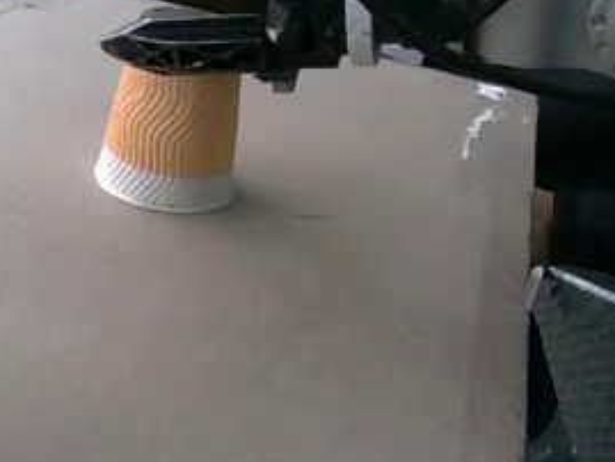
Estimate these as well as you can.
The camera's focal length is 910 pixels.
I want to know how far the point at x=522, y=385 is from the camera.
36.4 cm

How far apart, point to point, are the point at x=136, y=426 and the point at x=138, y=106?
17.1 cm

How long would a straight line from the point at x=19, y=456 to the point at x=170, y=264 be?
13.9 cm

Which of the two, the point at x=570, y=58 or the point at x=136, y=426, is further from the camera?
the point at x=570, y=58

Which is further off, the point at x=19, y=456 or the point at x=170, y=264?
the point at x=170, y=264

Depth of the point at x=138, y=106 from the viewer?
41.1 cm

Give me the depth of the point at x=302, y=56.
38.0 cm

